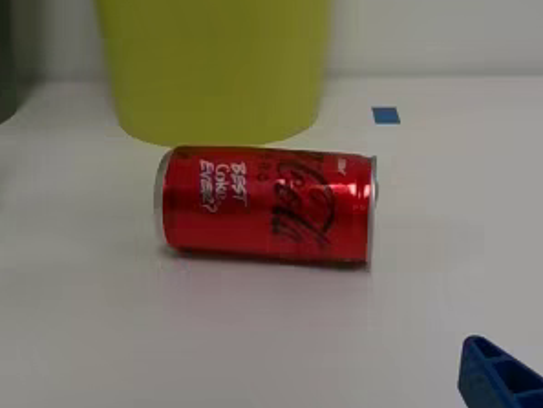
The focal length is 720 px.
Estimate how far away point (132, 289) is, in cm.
34.2
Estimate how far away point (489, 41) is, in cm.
64.5
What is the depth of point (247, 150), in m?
0.355
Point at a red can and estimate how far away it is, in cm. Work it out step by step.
Position in the image: (266, 205)
Edge pixels: (162, 198), (372, 212)
Size in pixels = √((372 - 162)² + (212 - 198)²) = 210 px
Real size ≈ 10.0 cm
Distance from the camera = focal length · real size / size in pixels = 720 · 10.0 / 210 = 34.3 cm
